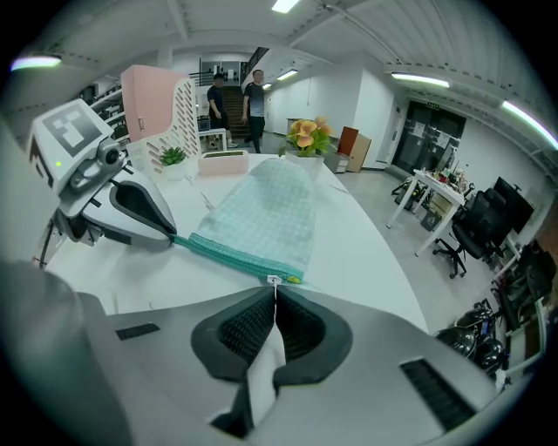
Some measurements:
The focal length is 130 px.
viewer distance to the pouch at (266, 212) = 17.5 centimetres
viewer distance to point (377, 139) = 264.1 centimetres
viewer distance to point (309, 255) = 14.5 centimetres
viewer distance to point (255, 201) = 18.3 centimetres
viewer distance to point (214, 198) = 24.1 centimetres
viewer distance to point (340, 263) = 14.6 centimetres
